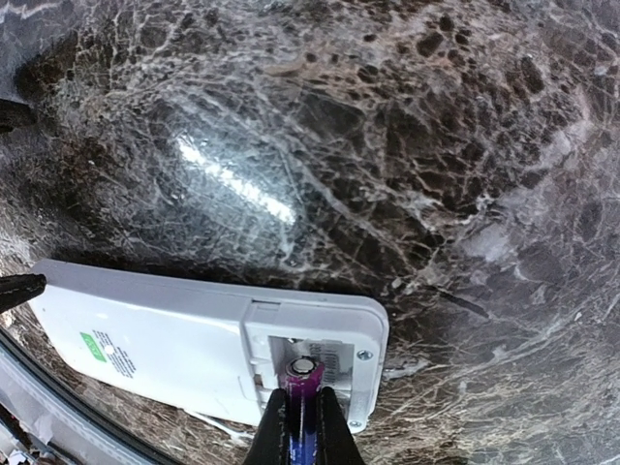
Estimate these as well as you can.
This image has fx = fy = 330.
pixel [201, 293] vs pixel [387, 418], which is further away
Pixel [387, 418].
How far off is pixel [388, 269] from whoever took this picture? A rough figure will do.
8 centimeters.
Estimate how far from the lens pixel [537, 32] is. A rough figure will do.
5 centimeters.
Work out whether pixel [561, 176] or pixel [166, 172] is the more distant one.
Pixel [166, 172].
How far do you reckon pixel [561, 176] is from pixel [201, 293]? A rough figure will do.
10 centimeters.
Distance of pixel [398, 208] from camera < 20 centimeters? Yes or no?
Yes.
